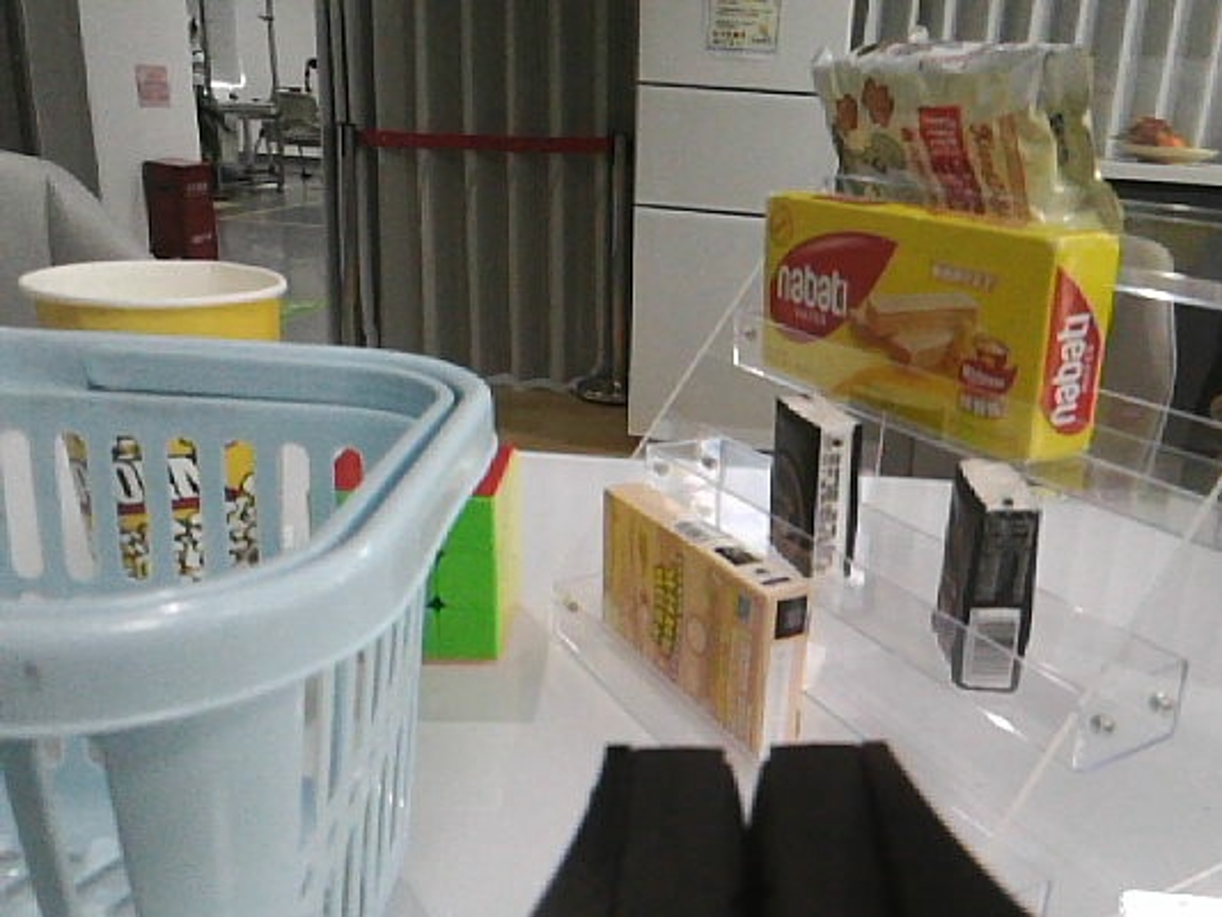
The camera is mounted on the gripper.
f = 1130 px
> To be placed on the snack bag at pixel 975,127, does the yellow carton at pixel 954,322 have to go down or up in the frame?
up
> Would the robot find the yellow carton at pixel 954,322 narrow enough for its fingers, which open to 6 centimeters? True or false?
false
